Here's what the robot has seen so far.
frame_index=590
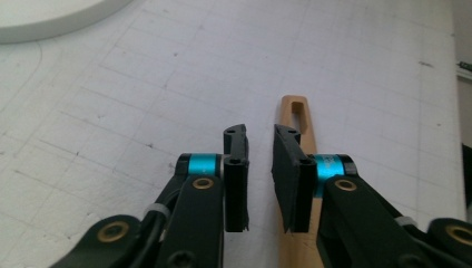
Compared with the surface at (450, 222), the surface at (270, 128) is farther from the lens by 94 mm.
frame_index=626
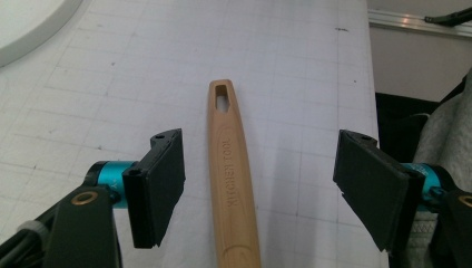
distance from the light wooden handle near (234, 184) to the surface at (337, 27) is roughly 162 mm
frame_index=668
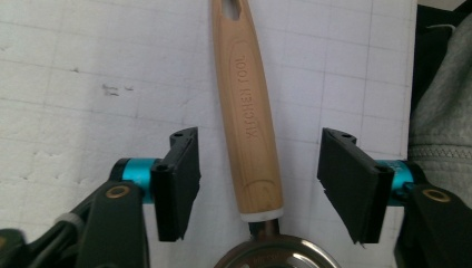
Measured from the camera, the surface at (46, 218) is 118 mm away.
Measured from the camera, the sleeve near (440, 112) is 177 mm away.
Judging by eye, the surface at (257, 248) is 109 mm from the camera.
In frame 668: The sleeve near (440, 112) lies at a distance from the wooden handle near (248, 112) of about 160 mm.
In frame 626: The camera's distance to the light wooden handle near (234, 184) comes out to 131 mm.
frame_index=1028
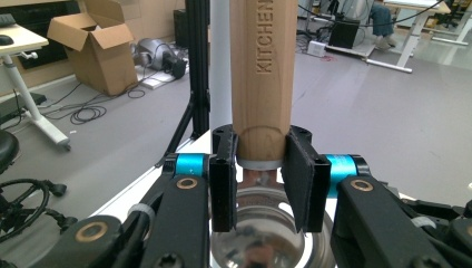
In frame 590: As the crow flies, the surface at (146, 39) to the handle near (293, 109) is 115 mm.
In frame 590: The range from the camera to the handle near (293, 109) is 153 mm.
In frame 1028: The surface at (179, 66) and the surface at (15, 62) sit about 1207 mm from each other.
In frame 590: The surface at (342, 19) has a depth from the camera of 197 mm.
